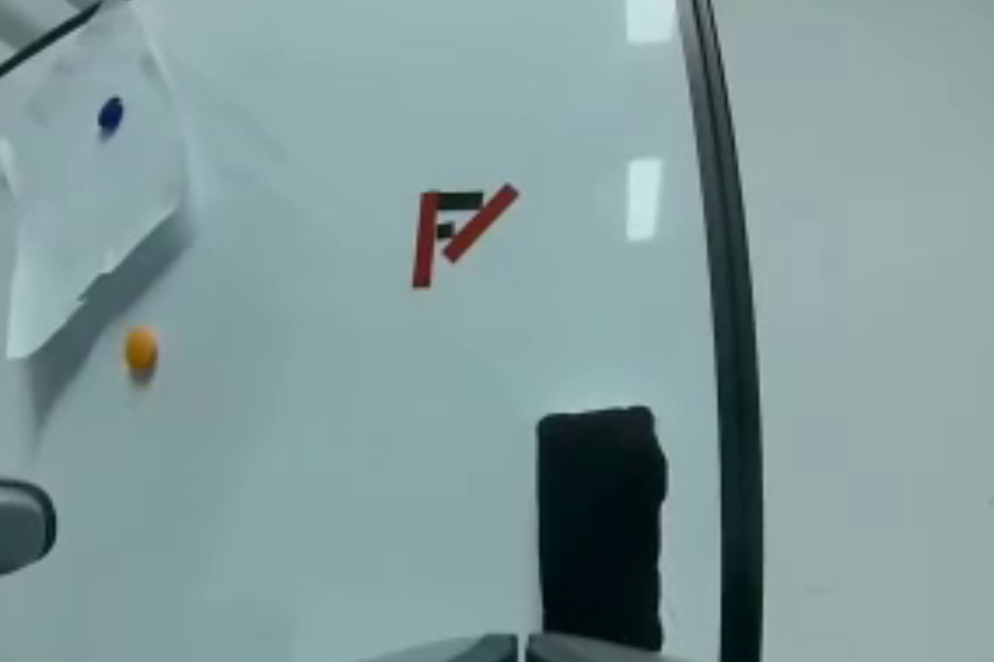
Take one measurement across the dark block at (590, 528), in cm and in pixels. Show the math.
True span ≈ 5.7 cm
Opposite edges: (540, 528), (659, 528)
Span in pixels = 659 - 540 = 119 px
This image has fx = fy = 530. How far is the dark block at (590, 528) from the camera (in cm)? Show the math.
Depth = focal length * true span / span in pixels = 530 * 5.7 / 119 = 25.4 cm
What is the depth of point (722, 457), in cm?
24.2
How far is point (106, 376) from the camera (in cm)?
32.8
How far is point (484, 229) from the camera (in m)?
0.281
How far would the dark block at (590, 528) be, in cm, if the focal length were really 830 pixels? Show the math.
Depth = focal length * true span / span in pixels = 830 * 5.7 / 119 = 39.8 cm
